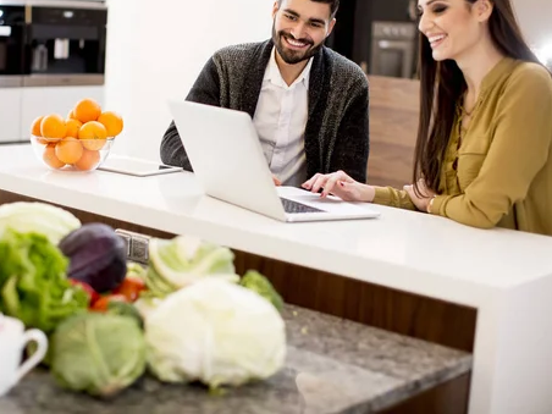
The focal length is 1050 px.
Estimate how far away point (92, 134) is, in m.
2.736
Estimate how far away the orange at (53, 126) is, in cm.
271.9
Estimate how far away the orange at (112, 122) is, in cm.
277.3
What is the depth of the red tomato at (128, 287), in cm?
182.8
